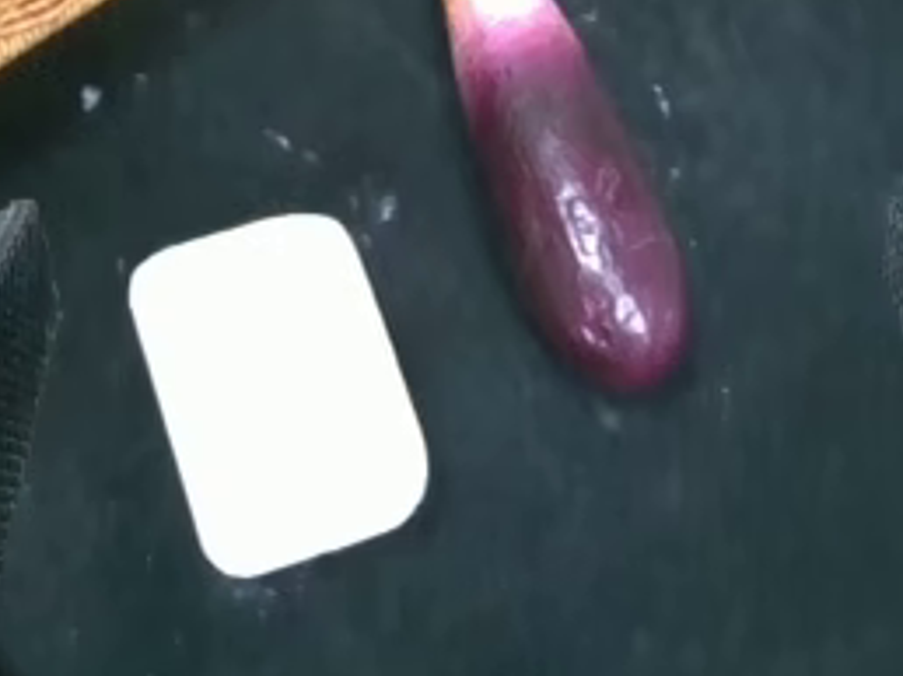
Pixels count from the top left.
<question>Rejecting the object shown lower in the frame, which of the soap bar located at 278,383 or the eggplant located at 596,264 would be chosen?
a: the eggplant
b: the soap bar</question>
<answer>a</answer>
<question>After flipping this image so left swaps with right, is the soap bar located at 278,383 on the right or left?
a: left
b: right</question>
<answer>b</answer>
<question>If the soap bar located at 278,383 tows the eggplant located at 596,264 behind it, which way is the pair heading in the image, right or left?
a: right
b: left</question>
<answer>b</answer>
